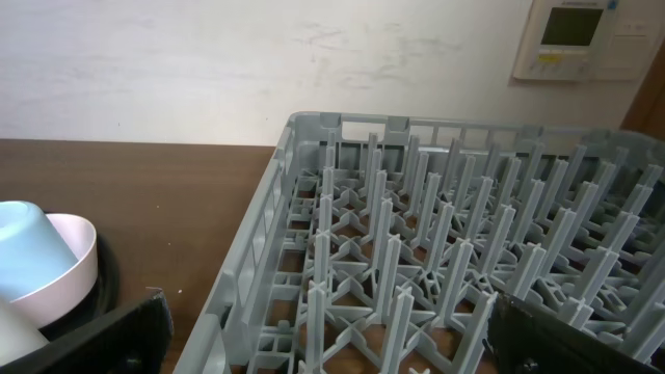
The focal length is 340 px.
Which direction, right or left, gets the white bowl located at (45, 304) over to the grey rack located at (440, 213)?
Right
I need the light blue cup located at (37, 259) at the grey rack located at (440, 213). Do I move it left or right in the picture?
Right
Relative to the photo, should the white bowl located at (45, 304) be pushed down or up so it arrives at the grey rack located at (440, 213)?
Up
